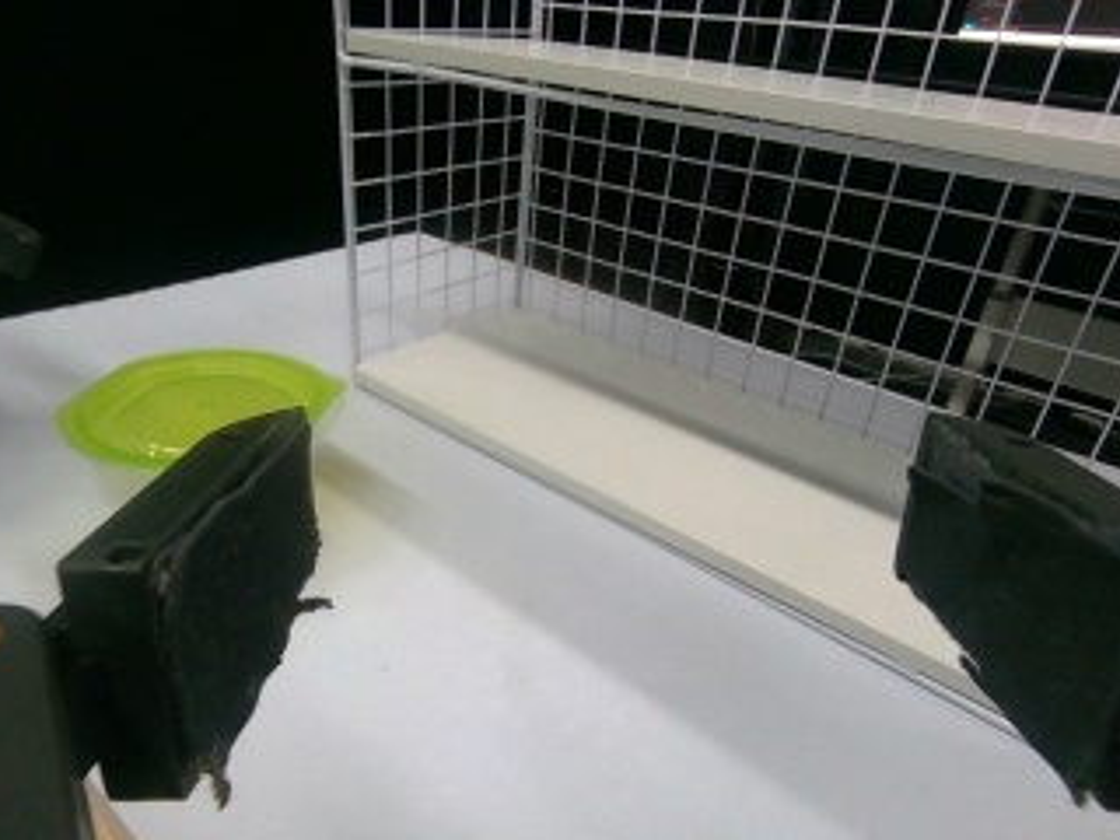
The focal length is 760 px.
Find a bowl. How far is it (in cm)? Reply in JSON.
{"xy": [201, 400], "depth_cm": 32.3}
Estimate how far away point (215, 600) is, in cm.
7.0
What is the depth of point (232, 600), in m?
0.073
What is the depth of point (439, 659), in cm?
28.8
